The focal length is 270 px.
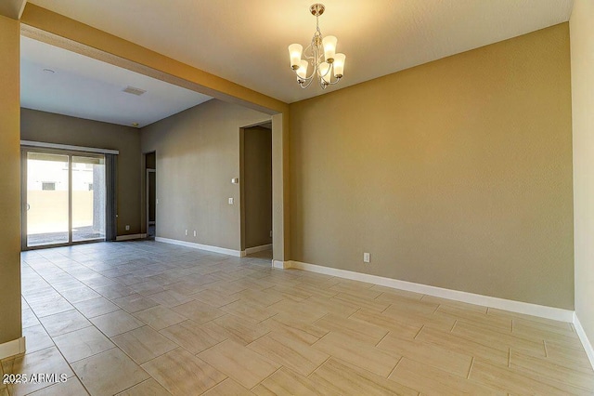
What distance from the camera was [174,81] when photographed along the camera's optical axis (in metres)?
3.30

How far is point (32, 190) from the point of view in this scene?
20.5 feet

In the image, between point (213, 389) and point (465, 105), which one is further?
point (465, 105)

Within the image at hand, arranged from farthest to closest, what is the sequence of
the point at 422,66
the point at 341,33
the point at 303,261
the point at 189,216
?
the point at 189,216, the point at 303,261, the point at 422,66, the point at 341,33

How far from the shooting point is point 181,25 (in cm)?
255

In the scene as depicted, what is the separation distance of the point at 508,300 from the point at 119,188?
9.03 meters

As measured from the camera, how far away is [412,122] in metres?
3.43

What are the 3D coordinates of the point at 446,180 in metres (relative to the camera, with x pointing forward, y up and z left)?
(3.20, 0.21, -1.79)

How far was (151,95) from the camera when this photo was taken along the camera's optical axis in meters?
5.52

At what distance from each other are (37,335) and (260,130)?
4.88 meters

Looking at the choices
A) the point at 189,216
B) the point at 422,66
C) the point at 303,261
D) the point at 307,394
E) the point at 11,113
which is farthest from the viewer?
the point at 189,216

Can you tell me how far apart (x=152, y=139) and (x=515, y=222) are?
8420 millimetres

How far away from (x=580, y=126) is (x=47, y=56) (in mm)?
6400

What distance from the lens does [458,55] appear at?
309 centimetres

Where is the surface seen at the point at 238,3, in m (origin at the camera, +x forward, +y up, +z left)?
(2.27, 1.65, 0.49)

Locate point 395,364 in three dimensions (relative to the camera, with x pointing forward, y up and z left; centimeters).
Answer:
(196, -122, -73)

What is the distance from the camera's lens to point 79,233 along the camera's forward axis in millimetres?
7152

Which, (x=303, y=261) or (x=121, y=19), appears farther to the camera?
(x=303, y=261)

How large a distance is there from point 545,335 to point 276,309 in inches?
97.8

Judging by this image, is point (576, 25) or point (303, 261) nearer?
point (576, 25)

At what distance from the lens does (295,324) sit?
102 inches

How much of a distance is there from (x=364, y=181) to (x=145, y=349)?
10.3 ft

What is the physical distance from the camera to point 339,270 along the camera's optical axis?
4.12 m
